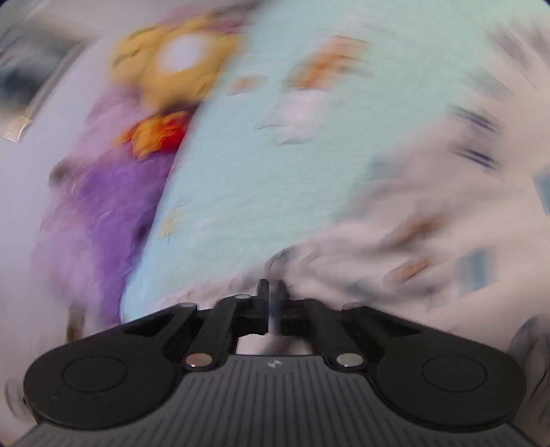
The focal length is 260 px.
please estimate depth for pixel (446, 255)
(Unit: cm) 8.6 cm.
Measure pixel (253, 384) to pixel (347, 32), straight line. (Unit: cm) 36.0 cm.
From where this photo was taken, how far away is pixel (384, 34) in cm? 18.1 cm.
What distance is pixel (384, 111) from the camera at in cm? 15.6 cm.
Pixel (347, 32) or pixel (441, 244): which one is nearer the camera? Pixel (441, 244).
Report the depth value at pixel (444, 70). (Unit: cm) 11.4 cm.
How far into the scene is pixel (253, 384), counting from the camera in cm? 4.9 cm.
